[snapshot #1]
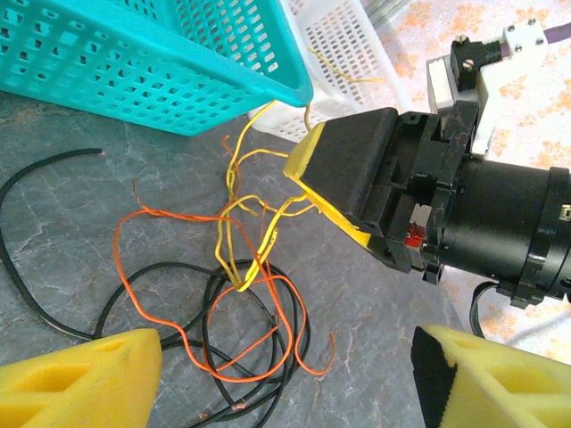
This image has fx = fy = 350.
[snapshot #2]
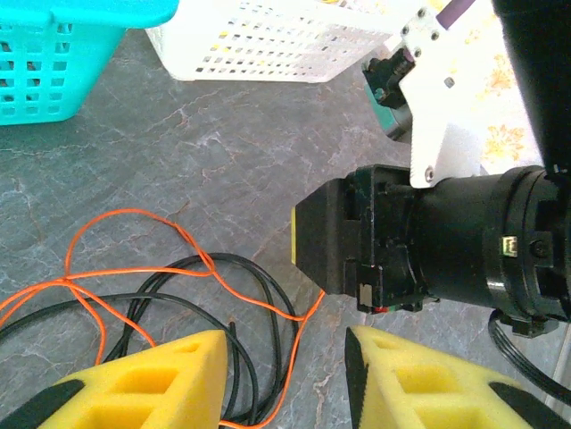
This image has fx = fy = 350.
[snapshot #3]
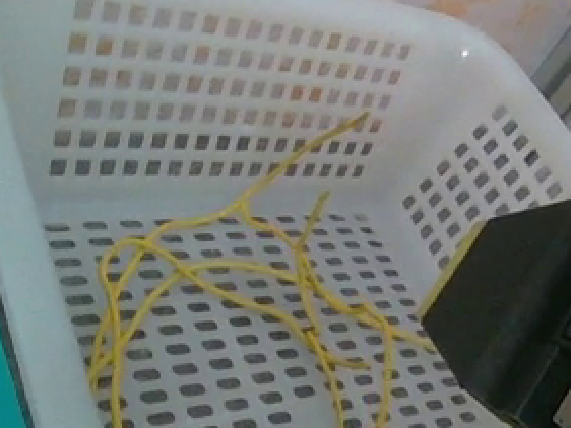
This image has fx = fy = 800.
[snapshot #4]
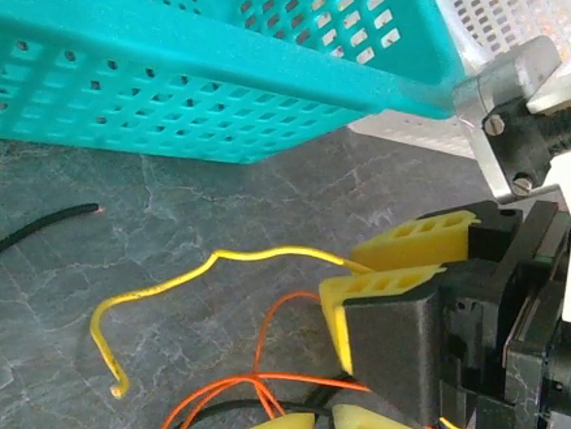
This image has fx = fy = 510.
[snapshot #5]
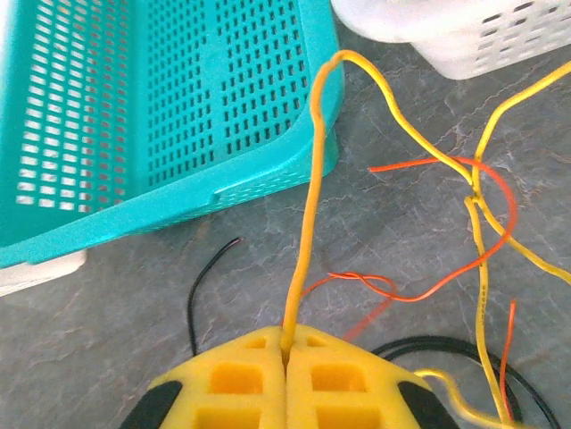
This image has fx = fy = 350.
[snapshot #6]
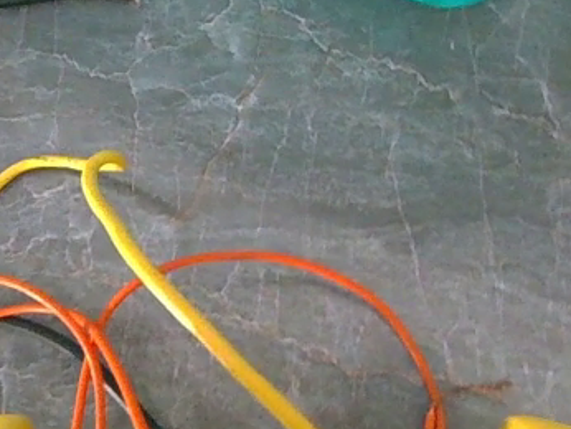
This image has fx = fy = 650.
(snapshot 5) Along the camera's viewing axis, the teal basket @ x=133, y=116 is 0.341 m out.
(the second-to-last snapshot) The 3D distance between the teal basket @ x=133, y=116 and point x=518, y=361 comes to 0.358 m.
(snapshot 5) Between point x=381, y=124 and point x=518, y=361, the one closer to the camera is point x=518, y=361.
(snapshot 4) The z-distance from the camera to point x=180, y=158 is 0.242 m.
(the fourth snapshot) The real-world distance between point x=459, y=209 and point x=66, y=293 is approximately 0.160 m.
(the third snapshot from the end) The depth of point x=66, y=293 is 0.185 m.
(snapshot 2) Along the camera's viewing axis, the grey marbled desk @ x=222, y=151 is 0.273 m out.
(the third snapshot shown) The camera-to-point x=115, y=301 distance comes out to 0.327 m.
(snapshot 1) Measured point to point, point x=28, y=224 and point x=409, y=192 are 0.195 m apart.
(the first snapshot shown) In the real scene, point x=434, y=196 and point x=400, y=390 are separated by 0.292 m, point to point.
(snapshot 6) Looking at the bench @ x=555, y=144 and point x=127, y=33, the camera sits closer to the bench @ x=555, y=144.
